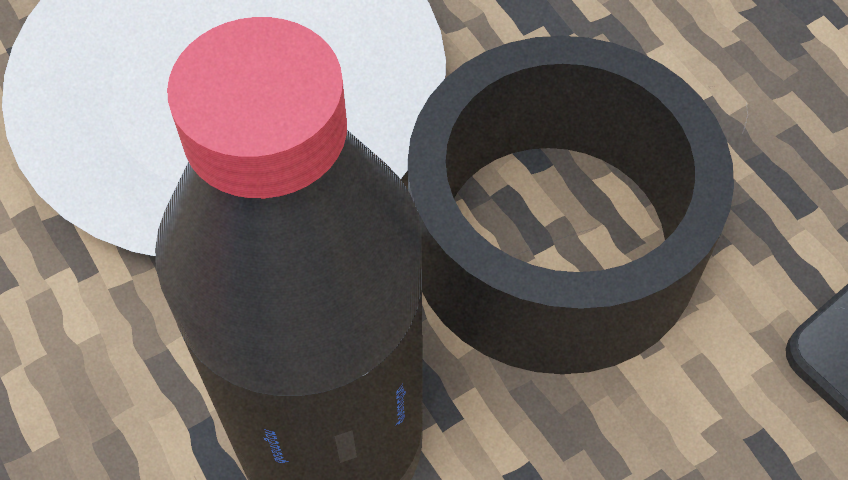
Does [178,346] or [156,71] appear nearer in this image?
[178,346]

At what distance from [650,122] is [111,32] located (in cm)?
20.2

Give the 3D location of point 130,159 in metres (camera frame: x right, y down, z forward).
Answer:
(-0.103, -0.028, 0.390)

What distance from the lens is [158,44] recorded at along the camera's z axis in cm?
41.7

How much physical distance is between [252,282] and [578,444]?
165mm

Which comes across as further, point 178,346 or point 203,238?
point 178,346

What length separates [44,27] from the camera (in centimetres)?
40.8

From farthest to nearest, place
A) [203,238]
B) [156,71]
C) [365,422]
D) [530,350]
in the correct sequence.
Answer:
1. [156,71]
2. [530,350]
3. [365,422]
4. [203,238]

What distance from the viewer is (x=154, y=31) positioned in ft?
1.38

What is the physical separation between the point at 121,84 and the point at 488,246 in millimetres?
166

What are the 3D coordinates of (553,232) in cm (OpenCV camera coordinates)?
(4.5, -0.3, 38.1)

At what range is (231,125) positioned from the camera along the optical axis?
18.5 cm

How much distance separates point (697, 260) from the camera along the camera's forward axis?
1.053 feet

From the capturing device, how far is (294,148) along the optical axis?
0.18 meters

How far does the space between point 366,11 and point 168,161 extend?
0.09 m

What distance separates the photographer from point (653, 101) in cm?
35.2

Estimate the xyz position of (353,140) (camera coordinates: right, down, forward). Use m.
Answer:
(-0.014, -0.020, 0.217)

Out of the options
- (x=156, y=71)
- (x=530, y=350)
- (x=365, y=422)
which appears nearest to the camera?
(x=365, y=422)

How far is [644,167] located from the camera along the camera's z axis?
1.245 ft

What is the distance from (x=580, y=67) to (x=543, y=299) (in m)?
0.09

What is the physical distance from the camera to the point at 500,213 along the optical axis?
38.5 centimetres

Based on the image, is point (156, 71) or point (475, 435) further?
point (156, 71)

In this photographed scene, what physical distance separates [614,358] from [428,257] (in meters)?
0.07
